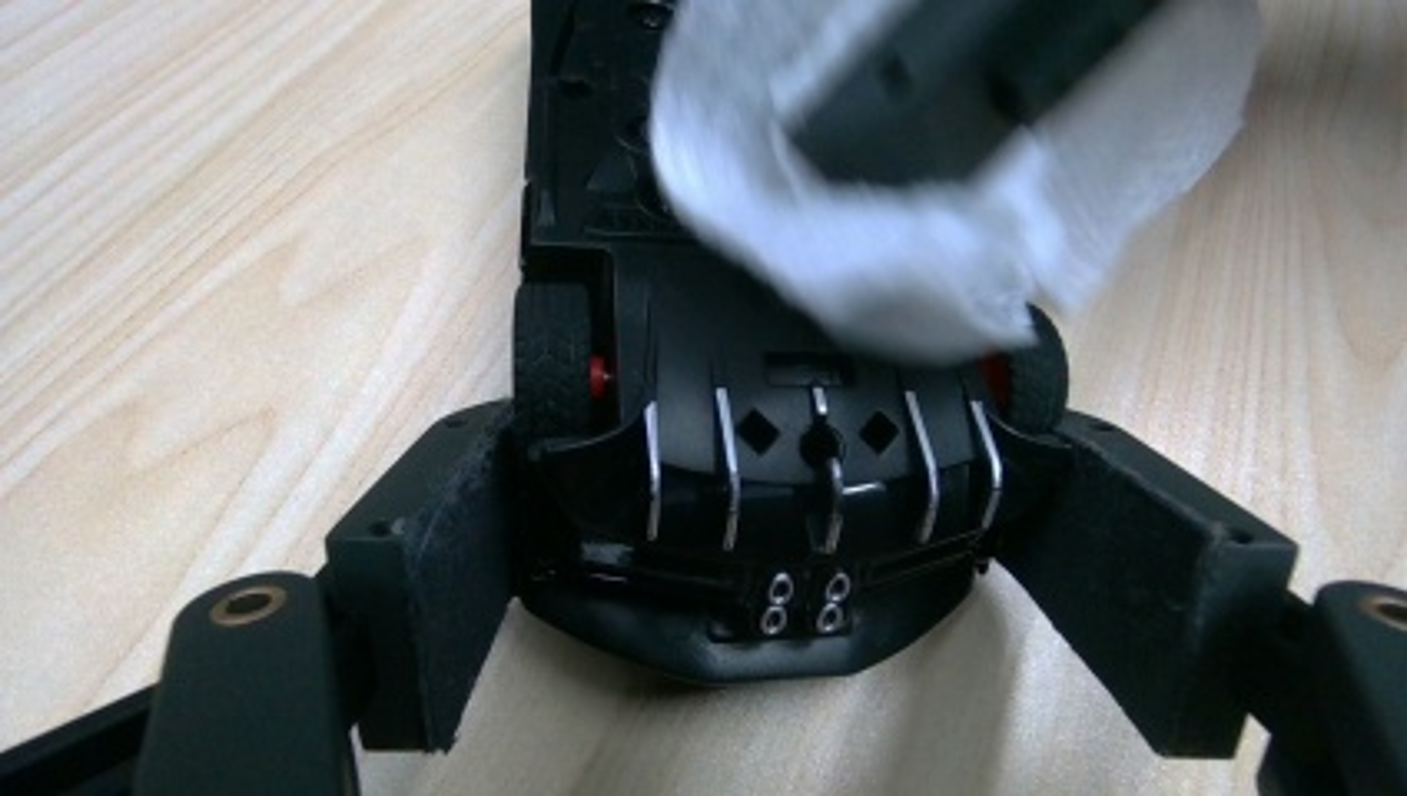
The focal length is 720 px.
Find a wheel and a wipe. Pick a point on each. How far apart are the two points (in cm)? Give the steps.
Wheel: pixel (555, 303), depth ≈ 7.9 cm
Wipe: pixel (917, 266), depth ≈ 7.5 cm
Offset in the image plane ≈ 3.9 cm
Depth offset = 7.9 − 7.5 = 0.4 cm
Distance = √(offset in the image plane² + depth offset²) = √(3.9² + 0.4²) = 3.9 cm
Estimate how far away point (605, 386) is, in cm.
7.9
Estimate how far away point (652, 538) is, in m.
0.07
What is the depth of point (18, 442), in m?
0.12
